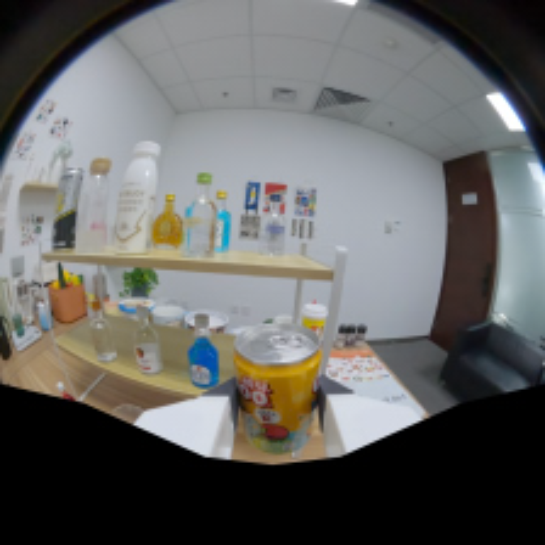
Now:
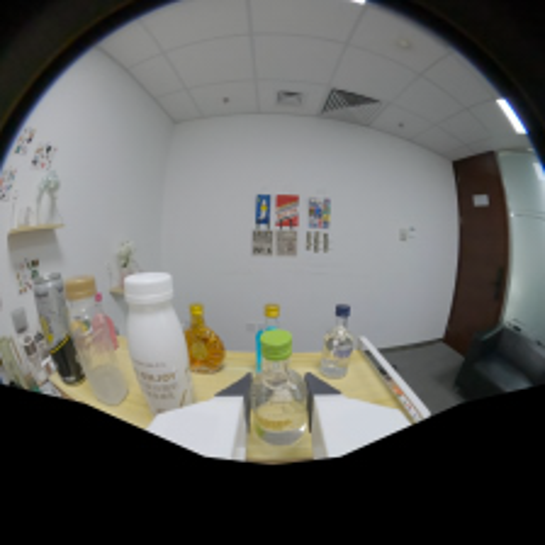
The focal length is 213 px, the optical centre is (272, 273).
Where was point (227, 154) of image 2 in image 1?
[222, 144]
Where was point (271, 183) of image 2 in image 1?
[261, 172]
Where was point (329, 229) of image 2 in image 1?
[314, 218]
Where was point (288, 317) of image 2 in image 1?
[271, 301]
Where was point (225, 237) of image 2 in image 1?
hidden
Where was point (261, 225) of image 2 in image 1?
[249, 210]
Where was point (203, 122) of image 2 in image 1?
[202, 114]
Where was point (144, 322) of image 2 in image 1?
[137, 161]
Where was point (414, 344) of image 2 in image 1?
[399, 338]
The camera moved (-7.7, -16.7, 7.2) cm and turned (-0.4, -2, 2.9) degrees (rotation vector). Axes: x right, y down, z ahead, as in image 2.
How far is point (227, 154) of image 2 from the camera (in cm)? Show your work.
In image 1: (222, 144)
Lens distortion: too large to triangulate
Estimated depth ≈ 177.7 cm
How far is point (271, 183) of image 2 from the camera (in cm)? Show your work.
In image 1: (261, 172)
Lens distortion: too large to triangulate
Estimated depth ≈ 183.6 cm
